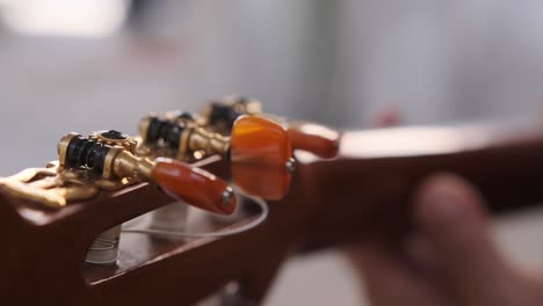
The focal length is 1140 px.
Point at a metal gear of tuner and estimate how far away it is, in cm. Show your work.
Location: (115, 139)
Edges: (91, 133), (137, 145)
Apparent size = √((137 − 91)² + (145 − 133)²) = 48 px
Real size ≈ 1.2 cm
Depth = focal length × real size / apparent size = 1140 × 1.2 / 48 = 28.5 cm
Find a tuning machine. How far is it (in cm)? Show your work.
Location: (296, 129)
Edges: (208, 107), (338, 144)
Apparent size = √((338 − 208)² + (144 − 107)²) = 135 px
Real size ≈ 3.8 cm
Depth = focal length × real size / apparent size = 1140 × 3.8 / 135 = 32.1 cm
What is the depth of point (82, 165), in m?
0.275
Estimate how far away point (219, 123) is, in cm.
32.8
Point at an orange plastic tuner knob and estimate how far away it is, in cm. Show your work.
Location: (194, 186)
Edges: (154, 166), (234, 205)
Apparent size = √((234 − 154)² + (205 − 166)²) = 89 px
Real size ≈ 2.0 cm
Depth = focal length × real size / apparent size = 1140 × 2.0 / 89 = 25.6 cm
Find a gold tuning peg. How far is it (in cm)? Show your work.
Location: (146, 170)
Edges: (60, 140), (234, 201)
Apparent size = √((234 − 60)² + (201 − 140)²) = 184 px
Real size ≈ 4.3 cm
Depth = focal length × real size / apparent size = 1140 × 4.3 / 184 = 26.6 cm
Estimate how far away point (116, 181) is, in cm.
27.2
